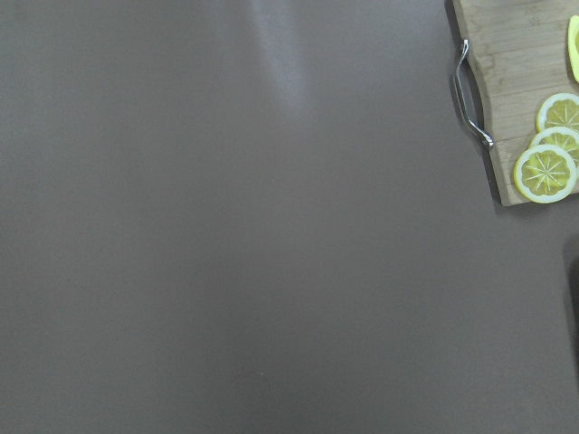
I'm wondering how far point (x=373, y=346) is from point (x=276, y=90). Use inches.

That's roughly 11.0 inches.

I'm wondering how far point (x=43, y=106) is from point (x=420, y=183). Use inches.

That's roughly 15.8 inches.

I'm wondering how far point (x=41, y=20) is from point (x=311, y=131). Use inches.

That's roughly 12.4 inches.

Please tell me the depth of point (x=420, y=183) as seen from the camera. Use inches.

Looks like 17.0 inches.

